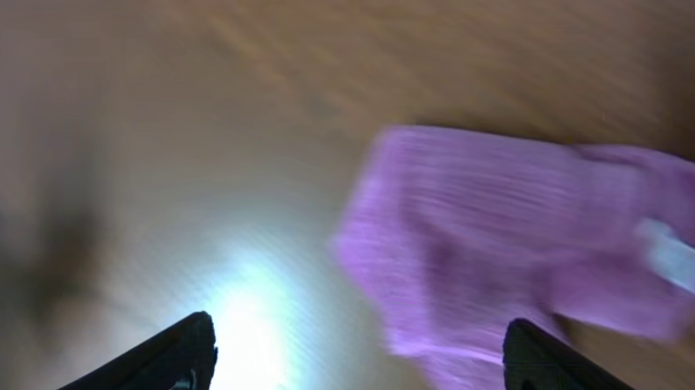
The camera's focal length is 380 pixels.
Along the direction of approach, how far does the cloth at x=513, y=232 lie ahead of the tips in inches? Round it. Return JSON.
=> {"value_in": 5}
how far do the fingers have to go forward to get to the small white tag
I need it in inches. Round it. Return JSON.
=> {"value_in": 4}
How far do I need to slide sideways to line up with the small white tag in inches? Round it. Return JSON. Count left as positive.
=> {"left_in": -7}
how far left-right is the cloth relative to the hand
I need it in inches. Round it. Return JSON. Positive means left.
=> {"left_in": -4}
